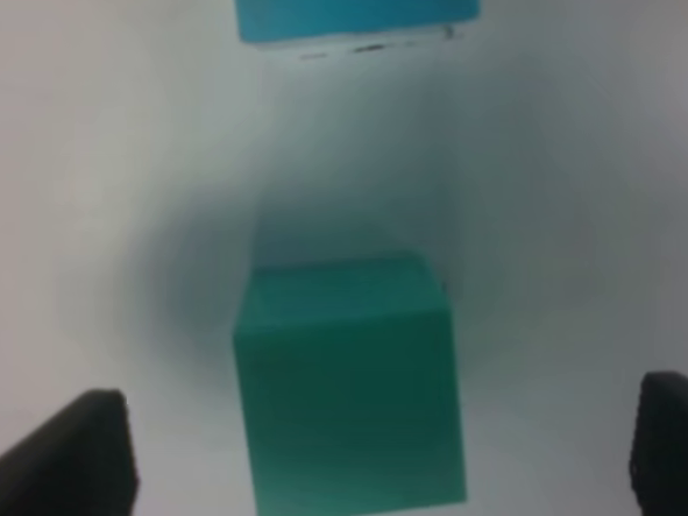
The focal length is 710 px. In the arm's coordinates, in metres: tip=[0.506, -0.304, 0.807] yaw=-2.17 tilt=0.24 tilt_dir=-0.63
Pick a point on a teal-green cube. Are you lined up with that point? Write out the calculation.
Teal-green cube: at (344, 346)
Going straight down, the gripper lands at: (367, 410)
Gap right in the picture ≈ -0.004 m
Gap up in the picture ≈ 0.012 m
Picture right, in the arm's axes = (cos(yaw), sin(yaw)) = (cos(-2.17), sin(-2.17)) = (-0.564, -0.826)
Picture up, in the arm's axes = (-sin(yaw), cos(yaw)) = (0.826, -0.564)
Move = gap right × picture right + gap up × picture up = -0.004 × (-0.564, -0.826) + 0.012 × (0.826, -0.564) = (0.012, -0.003) m
Target = tip + move = (0.506, -0.304) + (0.012, -0.003) = (0.518, -0.307) m
Length of the move = √(0.012² + (-0.003)²) = 0.012 m
Lined up (within 0.02 m)? 0.012 < 0.02, so yes
